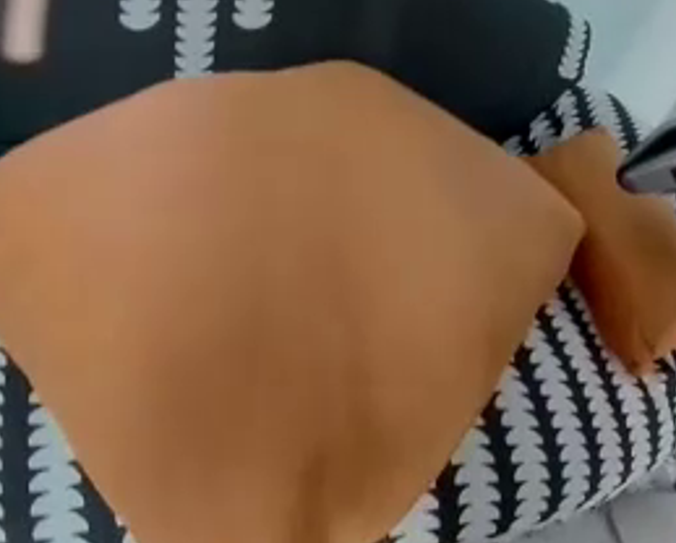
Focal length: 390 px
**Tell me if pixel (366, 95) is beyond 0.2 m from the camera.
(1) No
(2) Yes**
2

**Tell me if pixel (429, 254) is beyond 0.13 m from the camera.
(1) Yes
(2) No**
1

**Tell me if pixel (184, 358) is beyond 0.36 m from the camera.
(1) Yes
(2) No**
2

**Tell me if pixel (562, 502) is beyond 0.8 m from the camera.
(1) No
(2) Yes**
1

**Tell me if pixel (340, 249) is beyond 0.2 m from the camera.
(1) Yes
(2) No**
1

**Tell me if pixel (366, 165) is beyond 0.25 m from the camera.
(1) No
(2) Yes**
2

